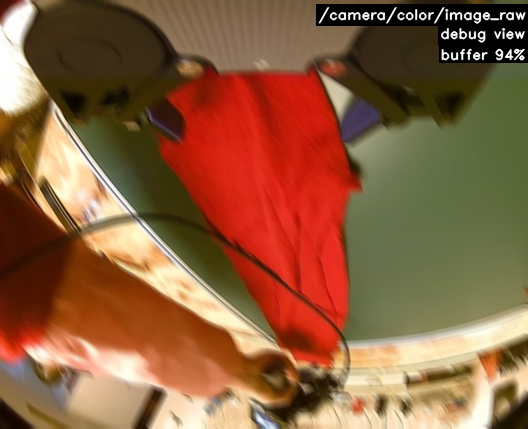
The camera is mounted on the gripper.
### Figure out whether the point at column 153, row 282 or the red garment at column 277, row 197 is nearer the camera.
The red garment at column 277, row 197.

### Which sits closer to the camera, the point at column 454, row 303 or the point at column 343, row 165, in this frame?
The point at column 343, row 165.

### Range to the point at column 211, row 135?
17.5cm.

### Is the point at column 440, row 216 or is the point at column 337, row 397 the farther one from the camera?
The point at column 337, row 397.

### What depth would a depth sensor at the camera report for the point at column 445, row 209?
15.2cm.

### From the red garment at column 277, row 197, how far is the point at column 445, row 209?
13.8cm.

